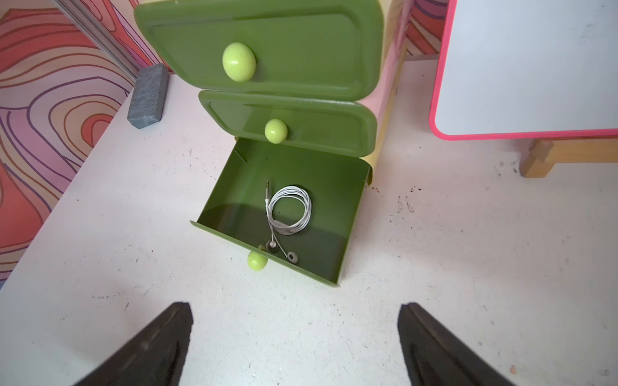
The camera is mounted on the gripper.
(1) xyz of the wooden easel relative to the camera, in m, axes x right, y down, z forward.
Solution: (0.240, -0.036, 0.205)
